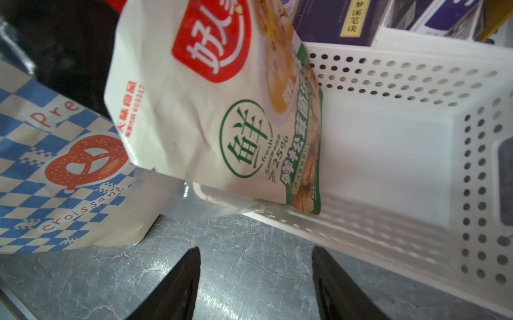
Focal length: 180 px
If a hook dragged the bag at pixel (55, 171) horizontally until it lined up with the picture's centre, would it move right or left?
right
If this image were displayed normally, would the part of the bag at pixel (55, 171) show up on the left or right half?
left
